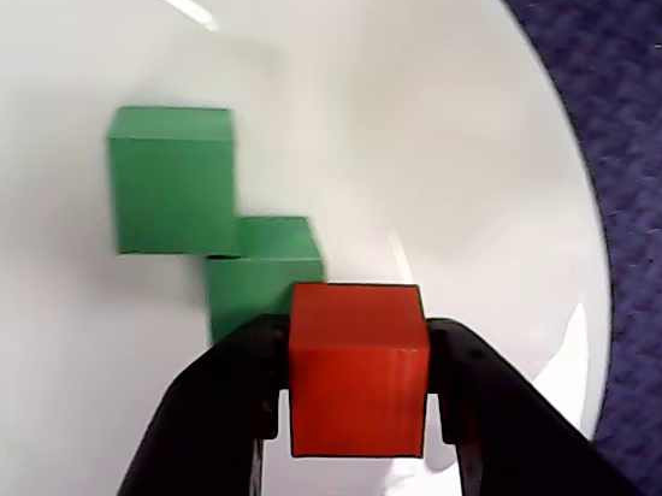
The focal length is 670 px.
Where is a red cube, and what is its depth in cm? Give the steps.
Location: (359, 368)
Opposite edges: (289, 369), (428, 372)
Size in the image = sqrt((428 - 289)**2 + (372 - 369)**2) = 139 px
Actual size ~ 2.3 cm
Distance = focal length * actual size / size in the image = 670 * 2.3 / 139 = 11.1 cm
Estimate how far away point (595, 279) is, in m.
0.151
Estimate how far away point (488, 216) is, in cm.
14.3
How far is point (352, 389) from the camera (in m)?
0.107
